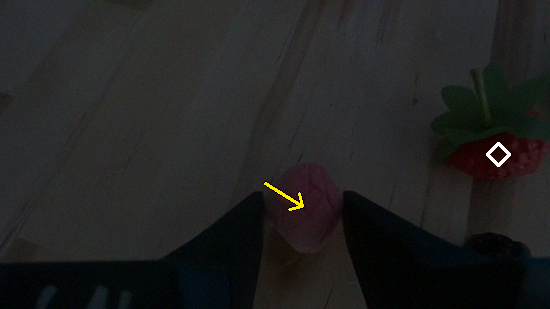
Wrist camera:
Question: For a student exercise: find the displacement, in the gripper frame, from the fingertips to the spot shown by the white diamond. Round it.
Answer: right by 7 cm, up by 2 cm and back by 0 cm

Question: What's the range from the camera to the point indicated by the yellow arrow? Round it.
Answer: 10 cm

